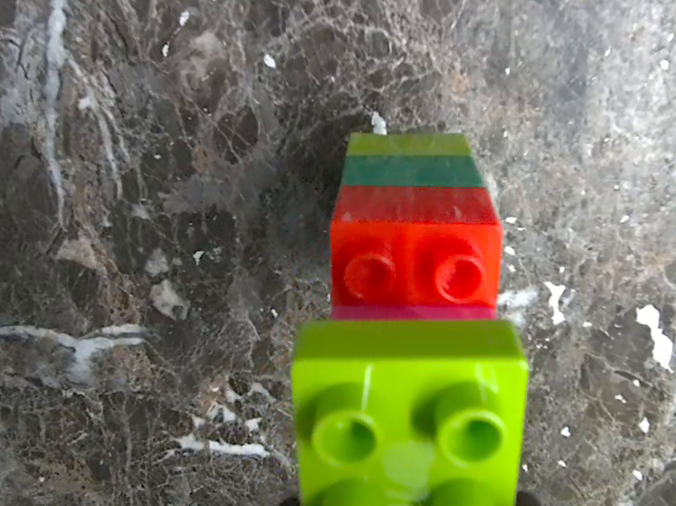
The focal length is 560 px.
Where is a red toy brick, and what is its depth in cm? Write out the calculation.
Location: (416, 240)
Edges: (331, 246), (501, 246)
Span in pixels = 501 − 331 = 170 px
Physical span ≈ 3.1 cm
Depth = focal length × physical span ÷ span in pixels = 560 × 3.1 ÷ 170 = 10.2 cm
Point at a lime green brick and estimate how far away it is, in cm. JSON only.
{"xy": [404, 392], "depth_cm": 7.3}
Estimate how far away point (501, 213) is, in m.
0.206
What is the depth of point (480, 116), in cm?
19.3
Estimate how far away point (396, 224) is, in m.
0.102
